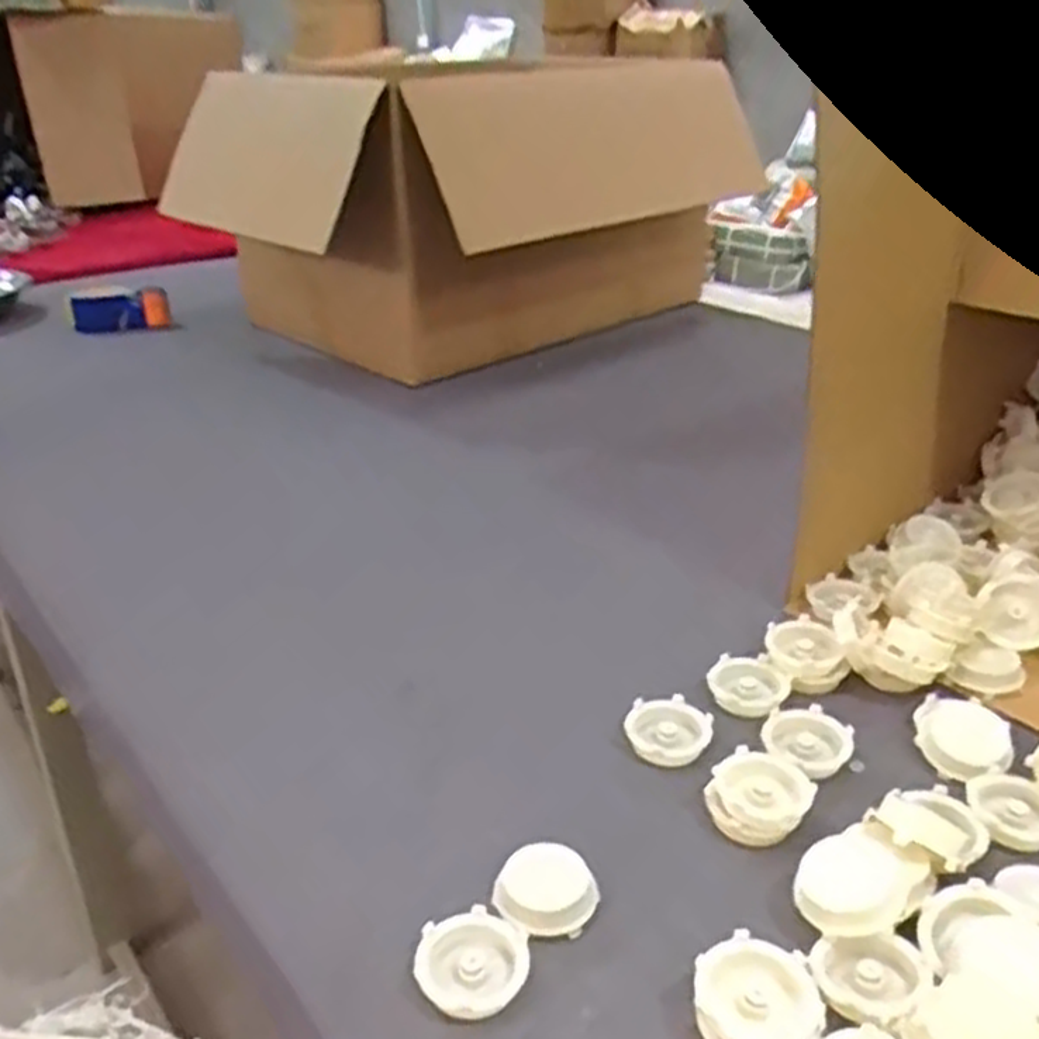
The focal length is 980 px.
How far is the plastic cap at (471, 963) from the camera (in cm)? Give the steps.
Endpoints: (413, 963), (530, 963)
True span ≈ 6.2 cm
Span in the image = 530 - 413 = 117 px
Depth = focal length × true span / span in the image = 980 × 6.2 / 117 = 51.9 cm
